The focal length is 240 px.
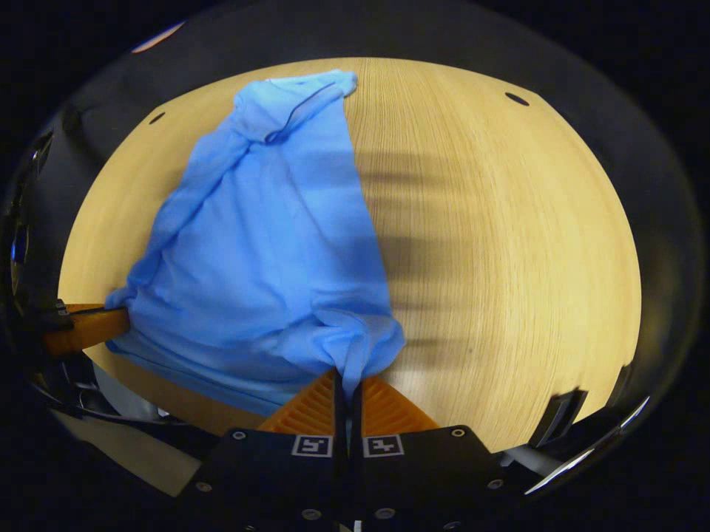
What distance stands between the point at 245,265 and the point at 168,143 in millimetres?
365

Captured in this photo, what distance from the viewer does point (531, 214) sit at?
18.8 cm

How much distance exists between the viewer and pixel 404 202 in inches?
7.88

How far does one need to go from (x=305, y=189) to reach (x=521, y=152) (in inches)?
10.85

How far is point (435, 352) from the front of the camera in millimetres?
161

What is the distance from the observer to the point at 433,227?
0.191 m

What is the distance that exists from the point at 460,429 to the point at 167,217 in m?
0.292

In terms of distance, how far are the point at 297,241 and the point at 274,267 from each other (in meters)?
0.029

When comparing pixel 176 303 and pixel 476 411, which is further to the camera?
pixel 176 303

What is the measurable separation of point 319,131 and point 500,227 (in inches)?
8.79

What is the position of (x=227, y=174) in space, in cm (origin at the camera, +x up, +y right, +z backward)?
(11.2, -13.3, -20.7)

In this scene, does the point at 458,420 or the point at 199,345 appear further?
the point at 199,345

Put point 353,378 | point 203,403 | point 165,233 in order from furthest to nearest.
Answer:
point 165,233, point 203,403, point 353,378

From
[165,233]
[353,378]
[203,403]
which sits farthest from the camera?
[165,233]

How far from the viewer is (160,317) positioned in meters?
0.164

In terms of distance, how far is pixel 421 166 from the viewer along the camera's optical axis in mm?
212

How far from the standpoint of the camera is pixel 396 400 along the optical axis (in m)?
0.104

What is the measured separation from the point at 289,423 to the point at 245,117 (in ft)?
1.130

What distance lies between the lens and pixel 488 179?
0.203 meters

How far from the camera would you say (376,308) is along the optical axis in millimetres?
168

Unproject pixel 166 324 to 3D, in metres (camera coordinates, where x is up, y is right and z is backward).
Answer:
(-0.061, -0.176, -0.164)

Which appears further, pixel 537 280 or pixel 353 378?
pixel 537 280

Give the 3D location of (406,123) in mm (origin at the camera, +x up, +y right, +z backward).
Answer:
(196, 64, -235)
